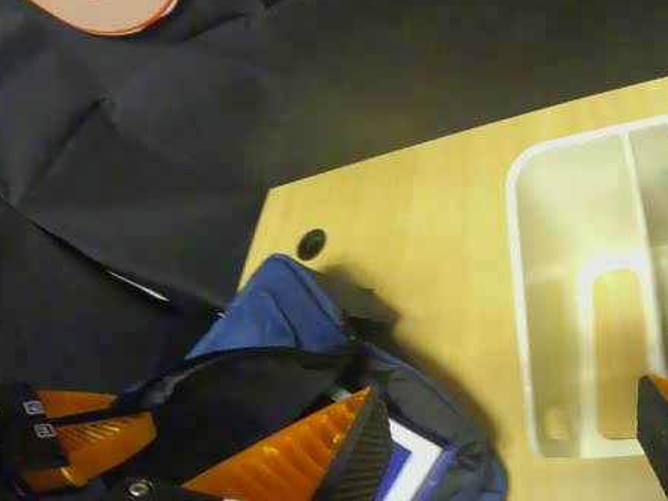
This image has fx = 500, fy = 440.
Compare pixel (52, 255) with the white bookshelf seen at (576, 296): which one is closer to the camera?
white bookshelf seen at (576, 296)

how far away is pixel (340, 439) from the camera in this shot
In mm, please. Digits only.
123

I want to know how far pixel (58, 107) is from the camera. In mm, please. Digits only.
612

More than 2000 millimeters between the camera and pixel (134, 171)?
No

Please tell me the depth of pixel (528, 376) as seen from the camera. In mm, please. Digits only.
295

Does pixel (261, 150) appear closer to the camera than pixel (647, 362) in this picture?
No

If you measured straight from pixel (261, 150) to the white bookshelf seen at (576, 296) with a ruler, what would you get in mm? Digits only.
463

